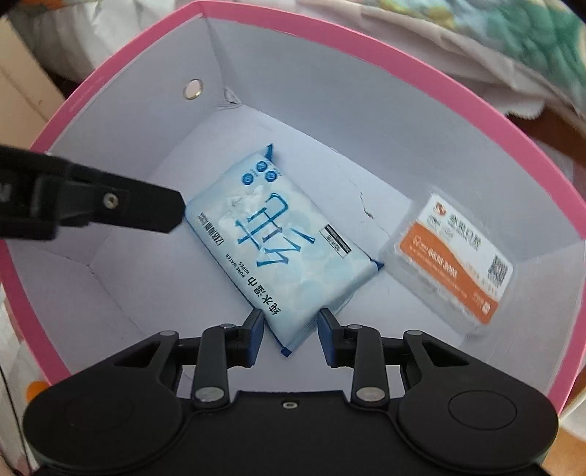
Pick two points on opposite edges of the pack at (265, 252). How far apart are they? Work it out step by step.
Physical size ≈ 7.6 cm
Opposite edges: (233, 283), (316, 207)
Size in the image = √((316 - 233)² + (283 - 207)²) = 113 px
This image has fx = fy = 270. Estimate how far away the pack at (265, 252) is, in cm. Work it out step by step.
Distance = focal length × physical size / size in the image = 270 × 7.6 / 113 = 18.2 cm
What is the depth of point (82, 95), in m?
0.119
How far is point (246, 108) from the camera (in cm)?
22.7
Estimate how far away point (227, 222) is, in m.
0.187
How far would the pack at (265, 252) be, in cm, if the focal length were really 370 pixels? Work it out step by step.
Distance = focal length × physical size / size in the image = 370 × 7.6 / 113 = 24.9 cm
